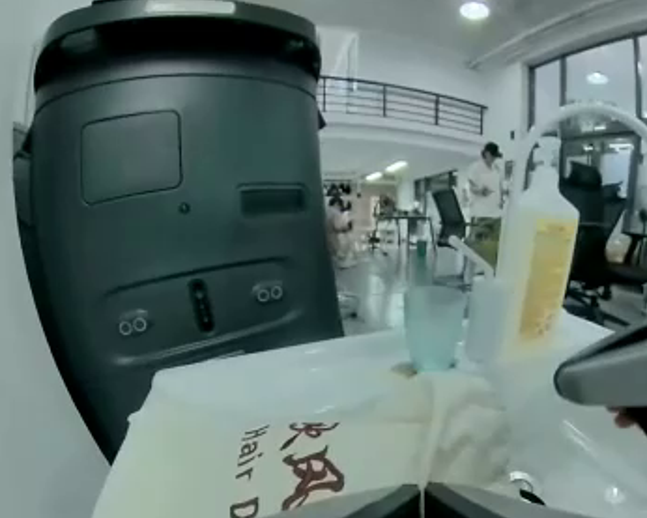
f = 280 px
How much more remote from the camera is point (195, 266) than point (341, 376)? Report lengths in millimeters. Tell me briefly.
Point (195, 266) is farther from the camera than point (341, 376) by 154 millimeters.

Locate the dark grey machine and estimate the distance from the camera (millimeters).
(180, 215), 464 millimeters

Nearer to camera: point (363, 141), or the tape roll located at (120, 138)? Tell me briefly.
This photo doesn't show any tape roll.

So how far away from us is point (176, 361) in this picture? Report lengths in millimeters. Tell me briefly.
Along the camera's viewing axis, point (176, 361) is 468 millimeters out.

